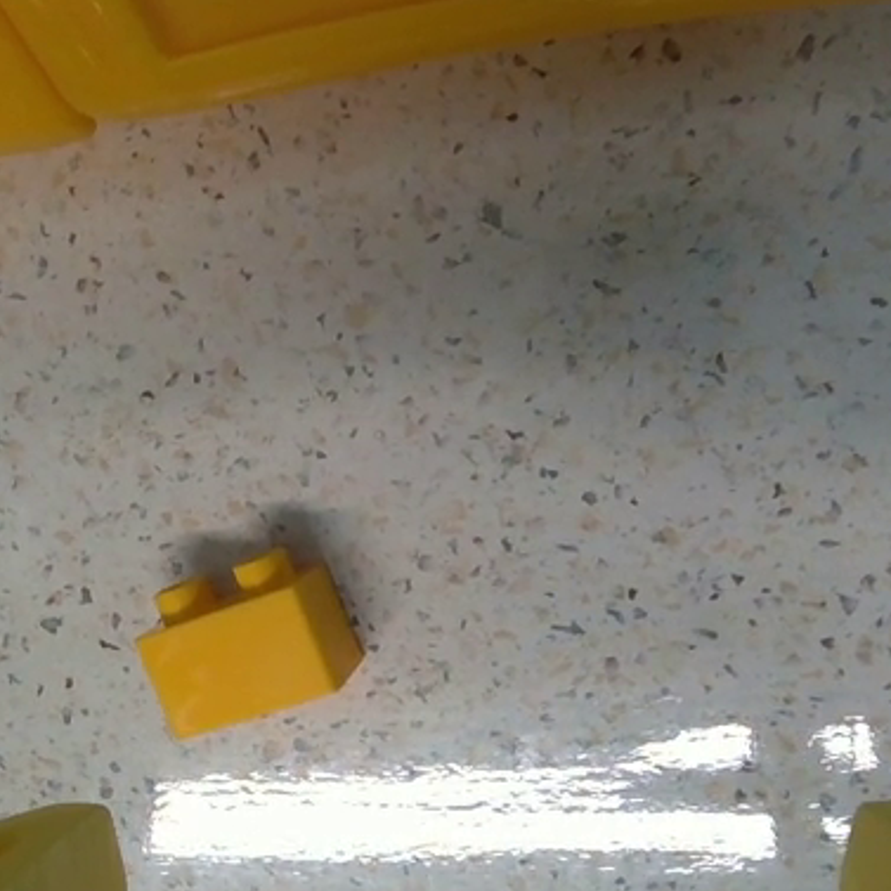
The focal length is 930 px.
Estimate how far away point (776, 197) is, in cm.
13.7
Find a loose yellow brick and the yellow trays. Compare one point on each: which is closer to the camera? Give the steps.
Loose yellow brick: pixel (246, 644), depth ≈ 15.1 cm
Yellow trays: pixel (535, 3), depth ≈ 10.4 cm
Compare the depths: 10.4 < 15.1
Closer to the camera: yellow trays
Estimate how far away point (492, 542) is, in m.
0.16
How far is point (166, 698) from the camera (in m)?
0.15
